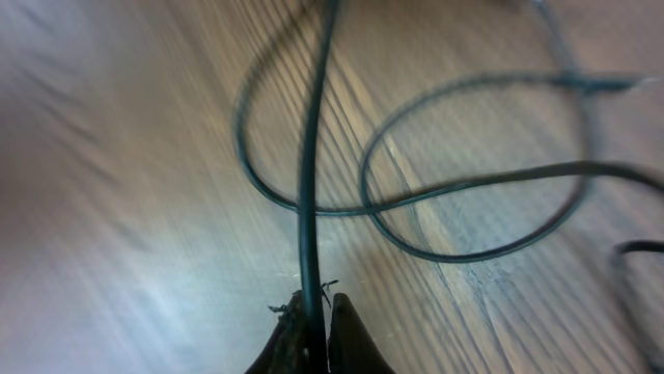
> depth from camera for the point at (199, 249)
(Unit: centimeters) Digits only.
20
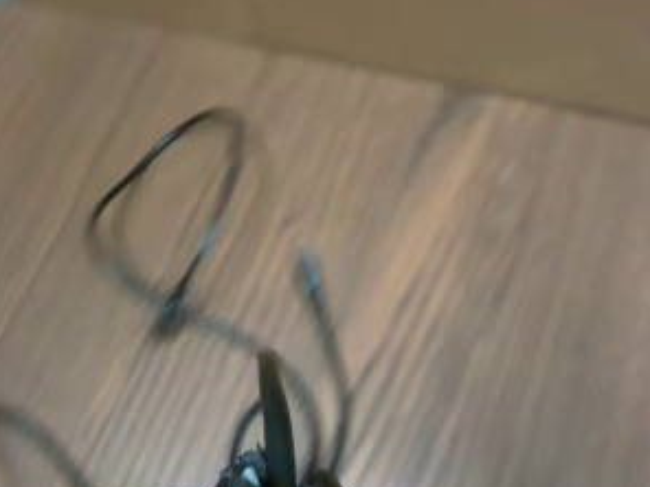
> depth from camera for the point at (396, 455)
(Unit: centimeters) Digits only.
37
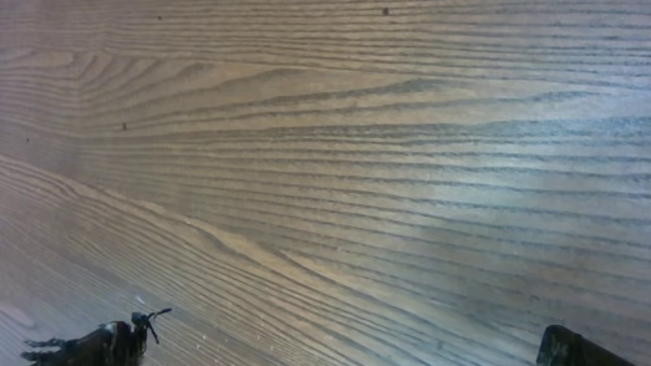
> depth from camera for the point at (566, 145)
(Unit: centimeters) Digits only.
19
